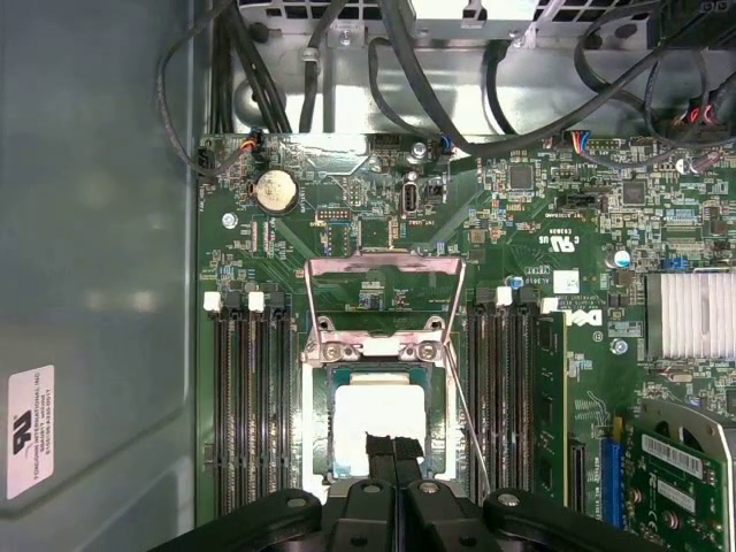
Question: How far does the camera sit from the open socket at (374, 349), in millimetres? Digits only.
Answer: 224

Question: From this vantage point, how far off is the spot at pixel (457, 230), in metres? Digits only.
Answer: 0.23

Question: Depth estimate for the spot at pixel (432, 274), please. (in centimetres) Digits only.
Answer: 23

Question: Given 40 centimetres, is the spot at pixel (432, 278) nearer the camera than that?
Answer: Yep.

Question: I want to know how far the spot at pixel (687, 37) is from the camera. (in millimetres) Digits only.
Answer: 182

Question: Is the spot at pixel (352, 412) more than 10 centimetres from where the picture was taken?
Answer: Yep.

